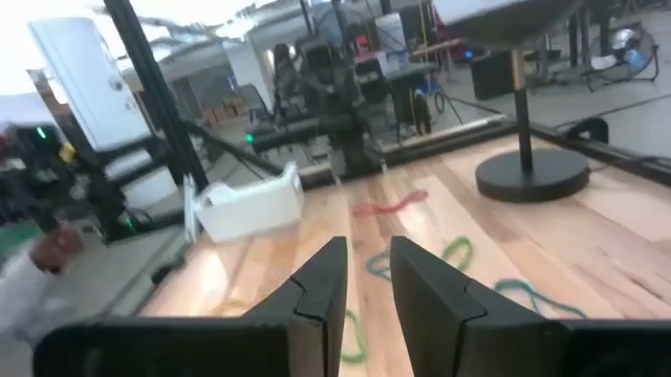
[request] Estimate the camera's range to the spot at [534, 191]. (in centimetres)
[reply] 46.2 cm
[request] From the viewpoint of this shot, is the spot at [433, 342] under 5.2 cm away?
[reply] No
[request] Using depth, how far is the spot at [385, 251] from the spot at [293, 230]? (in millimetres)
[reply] 204 mm
